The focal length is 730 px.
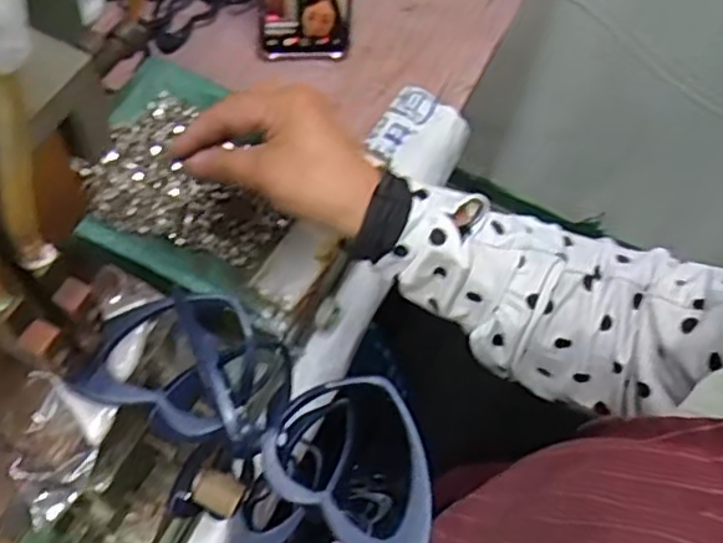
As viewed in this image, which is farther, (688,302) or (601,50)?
(601,50)

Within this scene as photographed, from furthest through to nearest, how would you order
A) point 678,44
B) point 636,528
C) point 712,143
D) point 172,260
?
point 712,143 → point 678,44 → point 172,260 → point 636,528

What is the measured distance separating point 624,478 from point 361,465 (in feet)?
2.338

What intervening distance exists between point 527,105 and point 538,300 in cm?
79.0

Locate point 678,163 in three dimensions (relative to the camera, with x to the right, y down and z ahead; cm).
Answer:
(48.5, -16.8, 116.9)

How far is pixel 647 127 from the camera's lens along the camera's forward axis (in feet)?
3.630

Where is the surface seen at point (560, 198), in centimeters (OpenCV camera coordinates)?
(35.6, -13.3, 135.2)

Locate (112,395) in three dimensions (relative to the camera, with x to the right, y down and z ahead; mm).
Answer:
(-95, 47, 272)

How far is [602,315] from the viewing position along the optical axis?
1.330 feet

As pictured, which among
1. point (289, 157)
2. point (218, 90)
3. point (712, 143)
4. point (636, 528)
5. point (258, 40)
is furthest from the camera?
point (712, 143)

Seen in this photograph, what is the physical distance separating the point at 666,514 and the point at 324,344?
26.1 centimetres

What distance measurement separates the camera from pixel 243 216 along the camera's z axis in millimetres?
462

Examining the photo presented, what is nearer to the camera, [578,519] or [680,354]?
[578,519]

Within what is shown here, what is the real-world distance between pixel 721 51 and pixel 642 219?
15.91 inches

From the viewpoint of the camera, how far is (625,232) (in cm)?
137.3

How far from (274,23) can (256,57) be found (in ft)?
0.105

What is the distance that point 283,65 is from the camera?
609mm

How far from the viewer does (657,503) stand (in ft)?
0.916

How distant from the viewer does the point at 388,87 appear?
61.6cm

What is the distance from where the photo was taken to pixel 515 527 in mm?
324

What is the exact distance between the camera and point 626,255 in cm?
42.1

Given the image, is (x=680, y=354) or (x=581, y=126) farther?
(x=581, y=126)

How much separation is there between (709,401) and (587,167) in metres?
0.978
